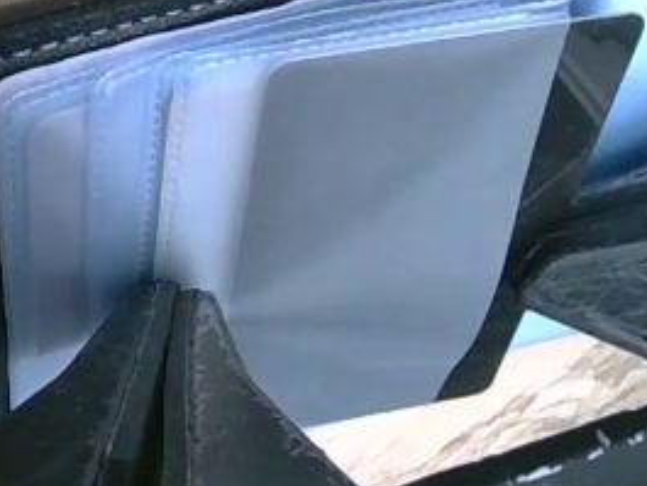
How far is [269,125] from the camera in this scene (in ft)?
0.432

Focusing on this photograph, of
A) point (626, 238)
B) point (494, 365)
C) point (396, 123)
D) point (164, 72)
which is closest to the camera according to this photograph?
point (164, 72)

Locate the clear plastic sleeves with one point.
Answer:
(64, 184)

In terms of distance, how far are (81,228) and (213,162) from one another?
0.018 m

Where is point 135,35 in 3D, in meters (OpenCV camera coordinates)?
(-0.021, -0.023, 0.114)

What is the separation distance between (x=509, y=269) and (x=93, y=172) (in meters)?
0.082

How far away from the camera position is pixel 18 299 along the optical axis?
0.135m

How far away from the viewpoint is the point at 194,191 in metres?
0.134

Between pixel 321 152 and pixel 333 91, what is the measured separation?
0.034 ft

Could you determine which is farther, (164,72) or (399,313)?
(399,313)

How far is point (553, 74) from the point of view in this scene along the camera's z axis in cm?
14.9

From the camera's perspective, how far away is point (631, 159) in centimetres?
17.8

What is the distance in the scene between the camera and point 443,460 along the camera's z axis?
288 mm

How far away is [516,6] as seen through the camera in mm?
138

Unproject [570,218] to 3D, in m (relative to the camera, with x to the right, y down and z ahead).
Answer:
(0.040, -0.004, 0.175)

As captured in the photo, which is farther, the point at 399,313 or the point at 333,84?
the point at 399,313

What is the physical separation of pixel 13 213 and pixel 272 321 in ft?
0.172

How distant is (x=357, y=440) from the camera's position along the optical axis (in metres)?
0.249
